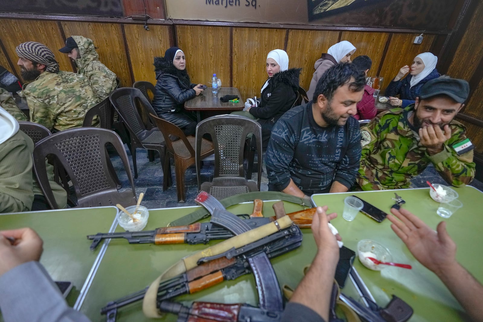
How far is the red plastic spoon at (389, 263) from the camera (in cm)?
98.7
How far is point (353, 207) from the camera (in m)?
1.291
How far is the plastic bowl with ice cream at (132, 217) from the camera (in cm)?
120.7
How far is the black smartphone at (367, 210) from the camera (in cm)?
128.4
